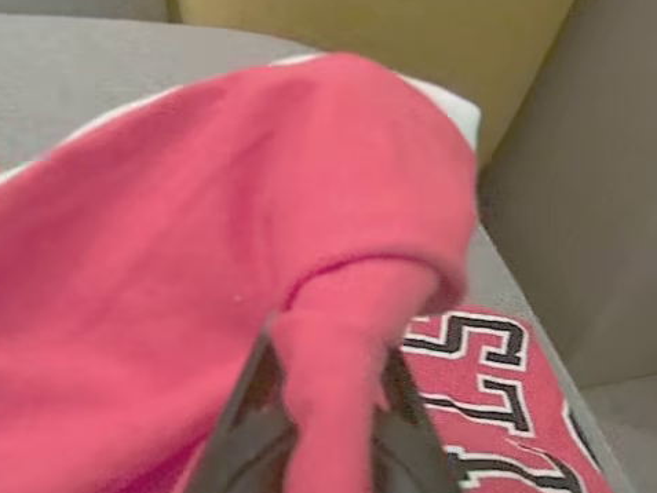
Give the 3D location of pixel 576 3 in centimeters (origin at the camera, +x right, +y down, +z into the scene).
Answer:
(19.3, -18.9, 53.7)

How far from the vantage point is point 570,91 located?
1.835 feet

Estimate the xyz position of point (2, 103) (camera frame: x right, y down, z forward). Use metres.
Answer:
(-0.143, -0.063, 0.298)

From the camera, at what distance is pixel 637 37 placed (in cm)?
49.0

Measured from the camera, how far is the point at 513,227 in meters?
0.66

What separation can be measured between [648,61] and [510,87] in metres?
0.12

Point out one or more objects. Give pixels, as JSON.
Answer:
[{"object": "garment", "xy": [54, 409]}]

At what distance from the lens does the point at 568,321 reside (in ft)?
2.01

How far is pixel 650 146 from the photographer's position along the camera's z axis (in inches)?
19.61

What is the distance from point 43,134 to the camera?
28.8cm

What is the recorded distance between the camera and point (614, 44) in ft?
1.67

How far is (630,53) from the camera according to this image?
498mm
